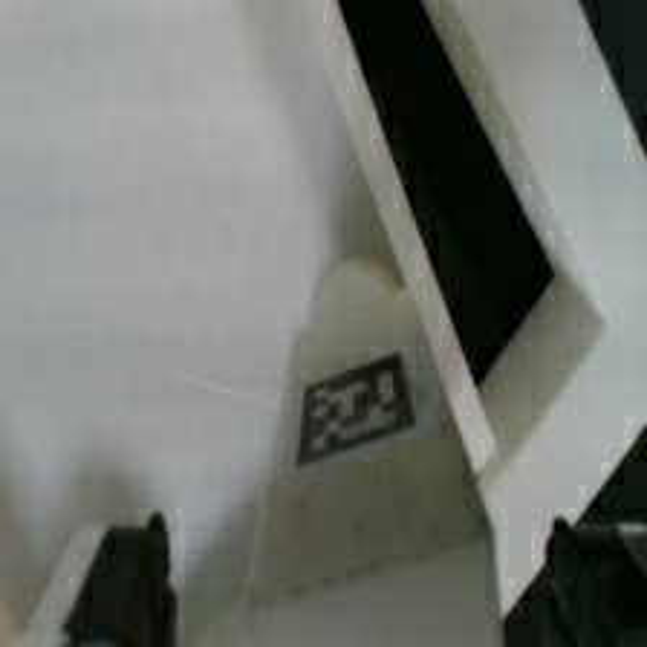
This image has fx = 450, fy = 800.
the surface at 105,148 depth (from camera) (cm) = 13
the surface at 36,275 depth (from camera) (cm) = 14
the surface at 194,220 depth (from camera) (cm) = 14
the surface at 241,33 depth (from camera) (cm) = 13
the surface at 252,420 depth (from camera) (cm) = 15
